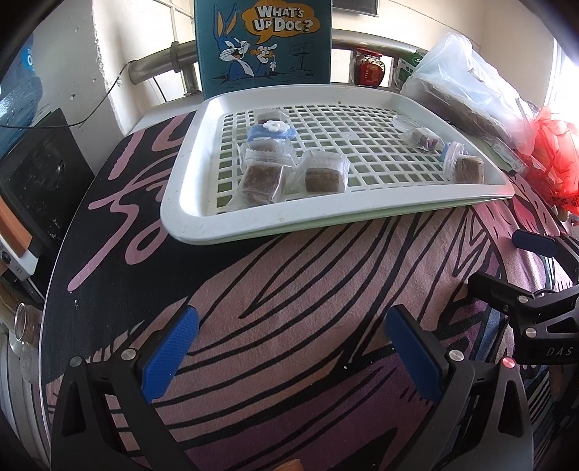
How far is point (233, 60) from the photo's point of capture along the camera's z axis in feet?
0.978

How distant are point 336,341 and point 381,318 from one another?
0.029 m

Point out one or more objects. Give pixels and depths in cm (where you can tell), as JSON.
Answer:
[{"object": "white tray", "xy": [224, 228], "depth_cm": 10.1}, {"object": "counter", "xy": [290, 290], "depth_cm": 12.1}, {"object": "dark box", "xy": [33, 170]}, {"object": "white flower", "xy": [275, 125], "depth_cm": 16.8}]

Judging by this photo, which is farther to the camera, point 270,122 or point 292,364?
point 270,122

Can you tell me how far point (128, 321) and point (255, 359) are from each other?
8.4 centimetres

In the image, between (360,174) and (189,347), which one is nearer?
(189,347)

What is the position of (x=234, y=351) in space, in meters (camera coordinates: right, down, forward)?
(-0.028, 0.055, 0.100)

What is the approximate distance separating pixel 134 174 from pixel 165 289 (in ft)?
0.535

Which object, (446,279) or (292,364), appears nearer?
(292,364)

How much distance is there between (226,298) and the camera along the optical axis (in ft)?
0.387

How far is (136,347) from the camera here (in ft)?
0.316

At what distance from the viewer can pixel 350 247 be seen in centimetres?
13.8

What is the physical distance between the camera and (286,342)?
0.341 ft

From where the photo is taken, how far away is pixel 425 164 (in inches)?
7.11

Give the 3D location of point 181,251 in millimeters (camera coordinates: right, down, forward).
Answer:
(-73, 6, 136)

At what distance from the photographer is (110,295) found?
114 millimetres

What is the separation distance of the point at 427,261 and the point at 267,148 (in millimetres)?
137

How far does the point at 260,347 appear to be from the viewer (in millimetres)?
102
